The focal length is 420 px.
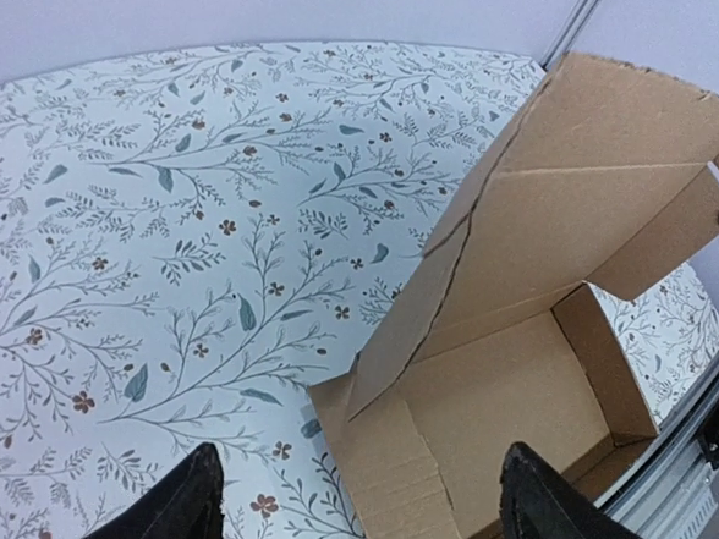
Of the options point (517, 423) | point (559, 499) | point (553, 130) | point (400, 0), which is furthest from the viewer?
point (400, 0)

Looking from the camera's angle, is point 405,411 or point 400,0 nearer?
point 405,411

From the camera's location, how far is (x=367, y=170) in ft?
1.538

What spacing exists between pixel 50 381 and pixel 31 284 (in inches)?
3.79

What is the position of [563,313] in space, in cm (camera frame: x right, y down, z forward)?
(22.1, 4.9, 41.5)

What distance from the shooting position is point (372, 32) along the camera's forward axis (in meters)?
0.615

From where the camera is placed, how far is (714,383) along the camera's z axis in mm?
462

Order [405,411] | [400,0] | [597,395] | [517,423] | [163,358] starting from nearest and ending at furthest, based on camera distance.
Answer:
[405,411], [163,358], [517,423], [597,395], [400,0]

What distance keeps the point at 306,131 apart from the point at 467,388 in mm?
337

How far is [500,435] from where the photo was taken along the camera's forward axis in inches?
13.81

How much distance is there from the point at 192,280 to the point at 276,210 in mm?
112

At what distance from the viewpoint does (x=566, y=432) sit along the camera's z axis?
36.6 centimetres

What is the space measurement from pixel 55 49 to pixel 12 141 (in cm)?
15.3

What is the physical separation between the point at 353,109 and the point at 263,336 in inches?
12.90

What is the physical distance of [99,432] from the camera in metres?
0.265

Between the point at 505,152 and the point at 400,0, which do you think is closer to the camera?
the point at 505,152

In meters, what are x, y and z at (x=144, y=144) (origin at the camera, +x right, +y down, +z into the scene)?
(-0.238, -0.136, 0.406)

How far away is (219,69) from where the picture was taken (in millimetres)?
498

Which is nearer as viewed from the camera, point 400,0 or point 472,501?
point 472,501

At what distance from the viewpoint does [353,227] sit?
42.3 centimetres

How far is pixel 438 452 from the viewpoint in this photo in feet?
1.080

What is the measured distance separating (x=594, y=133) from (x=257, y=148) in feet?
1.239

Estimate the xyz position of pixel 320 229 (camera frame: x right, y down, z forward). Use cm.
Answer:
(-3.8, -4.0, 41.1)
